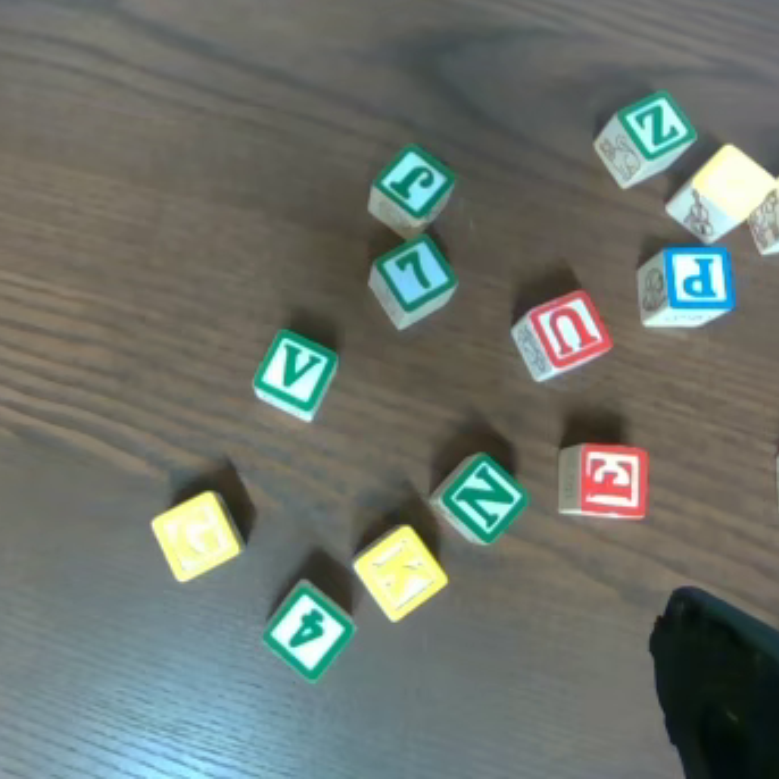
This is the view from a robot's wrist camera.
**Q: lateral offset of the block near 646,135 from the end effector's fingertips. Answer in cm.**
16.9 centimeters to the right.

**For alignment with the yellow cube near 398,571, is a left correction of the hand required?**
No.

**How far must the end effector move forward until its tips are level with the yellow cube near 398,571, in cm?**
17.7 centimeters.

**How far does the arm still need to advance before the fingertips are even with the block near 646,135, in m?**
0.299 meters.

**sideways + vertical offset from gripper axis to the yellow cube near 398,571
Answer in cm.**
4.4 centimeters to the right; 14.5 centimeters down.

